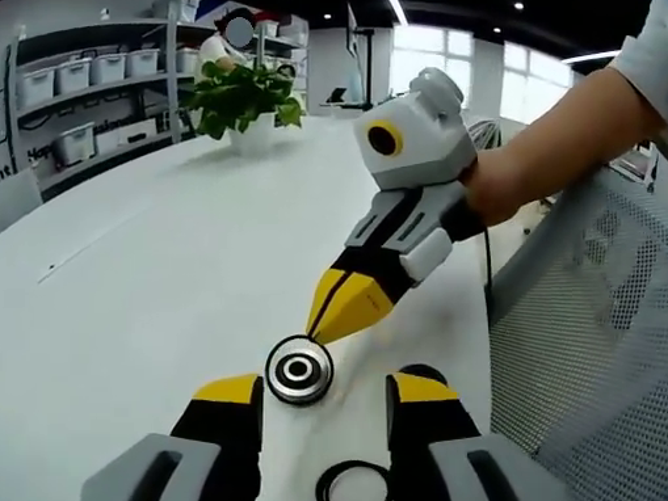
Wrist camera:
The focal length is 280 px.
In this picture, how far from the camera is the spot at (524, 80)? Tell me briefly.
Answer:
Its depth is about 361.9 centimetres.
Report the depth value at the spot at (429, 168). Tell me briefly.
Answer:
Depth: 16.8 centimetres.
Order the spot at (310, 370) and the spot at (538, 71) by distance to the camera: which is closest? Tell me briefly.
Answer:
That would be the spot at (310, 370).
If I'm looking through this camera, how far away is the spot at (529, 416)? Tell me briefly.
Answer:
I'd estimate 14.6 centimetres.
